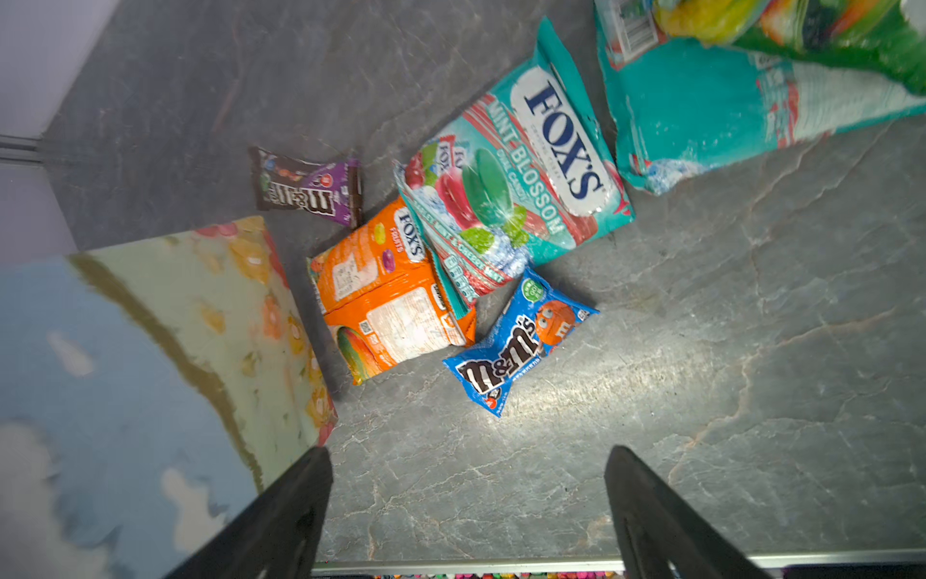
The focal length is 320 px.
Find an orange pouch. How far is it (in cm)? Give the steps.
Location: (390, 320)
Endpoints: (344, 239), (420, 355)
Size in the image = √((420 − 344)² + (355 − 239)²) = 139 px
Actual size ≈ 11.7 cm
Distance = focal length × actual size / size in the image = 320 × 11.7 / 139 = 26.9 cm
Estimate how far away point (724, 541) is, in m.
0.062
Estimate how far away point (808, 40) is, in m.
0.148
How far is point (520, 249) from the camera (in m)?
0.235
